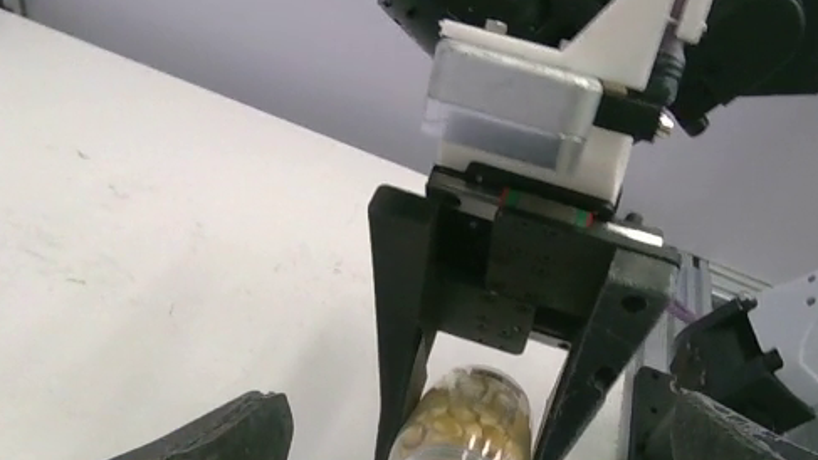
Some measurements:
Euclidean distance to the bottle at pixel <462, 447> from fingertips (inches): 3
